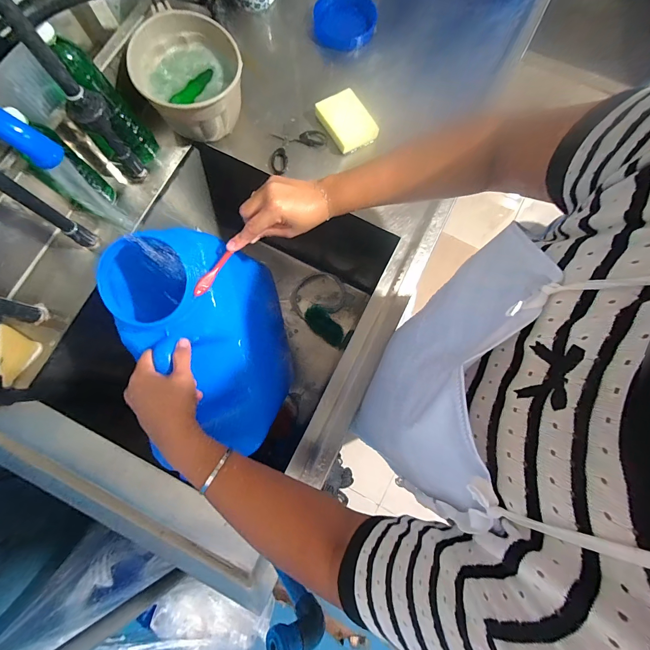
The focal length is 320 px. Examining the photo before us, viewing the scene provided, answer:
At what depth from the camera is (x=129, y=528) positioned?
478 mm

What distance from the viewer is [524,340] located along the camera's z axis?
0.227 metres

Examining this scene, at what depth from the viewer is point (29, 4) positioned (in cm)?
38.2

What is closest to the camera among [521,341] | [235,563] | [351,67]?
[521,341]

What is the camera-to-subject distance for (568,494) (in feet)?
0.561

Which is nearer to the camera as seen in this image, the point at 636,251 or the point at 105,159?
the point at 636,251

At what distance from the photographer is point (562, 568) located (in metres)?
0.162

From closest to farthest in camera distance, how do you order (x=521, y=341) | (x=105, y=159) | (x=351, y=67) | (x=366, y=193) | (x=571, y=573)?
(x=571, y=573) < (x=521, y=341) < (x=366, y=193) < (x=105, y=159) < (x=351, y=67)

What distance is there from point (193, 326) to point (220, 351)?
0.167ft

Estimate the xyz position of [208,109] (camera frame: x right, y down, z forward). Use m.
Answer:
(-0.186, -0.342, 0.513)

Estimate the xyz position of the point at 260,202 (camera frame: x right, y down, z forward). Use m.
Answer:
(-0.081, -0.154, 0.404)

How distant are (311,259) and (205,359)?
536 millimetres

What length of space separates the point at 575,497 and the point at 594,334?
9.1 cm

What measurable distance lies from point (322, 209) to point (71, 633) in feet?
2.166

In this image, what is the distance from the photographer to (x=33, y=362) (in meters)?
0.511

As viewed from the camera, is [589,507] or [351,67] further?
[351,67]

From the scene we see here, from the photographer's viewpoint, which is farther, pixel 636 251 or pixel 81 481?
pixel 81 481

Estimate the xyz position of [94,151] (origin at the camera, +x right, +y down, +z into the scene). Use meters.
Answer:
(-0.407, -0.307, 0.570)

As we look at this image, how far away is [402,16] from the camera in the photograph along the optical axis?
26.08 inches

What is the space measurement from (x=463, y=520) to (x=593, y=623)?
0.080 meters

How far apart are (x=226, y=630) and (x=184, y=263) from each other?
0.651 m

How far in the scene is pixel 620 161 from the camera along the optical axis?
8.63 inches

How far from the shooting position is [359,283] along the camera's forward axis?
35.70 inches
